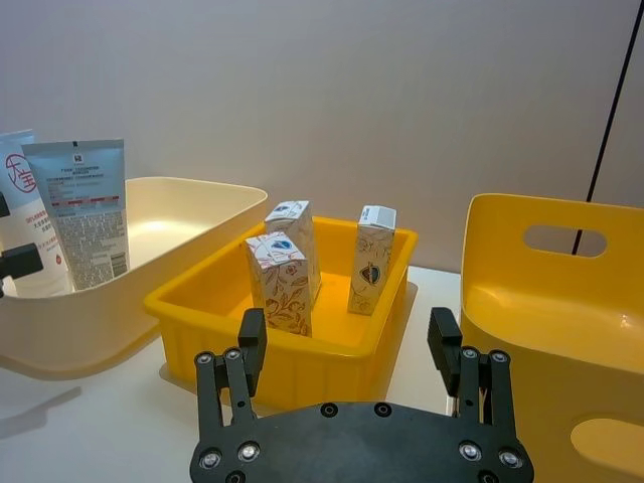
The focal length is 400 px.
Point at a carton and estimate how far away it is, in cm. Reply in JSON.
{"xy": [376, 225], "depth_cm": 37.1}
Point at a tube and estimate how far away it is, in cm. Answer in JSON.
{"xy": [78, 175], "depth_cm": 34.9}
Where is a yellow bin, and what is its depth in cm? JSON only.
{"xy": [565, 312], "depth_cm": 42.8}
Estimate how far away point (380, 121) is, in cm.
48.5
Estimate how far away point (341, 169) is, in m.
0.53
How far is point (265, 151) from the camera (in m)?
0.56
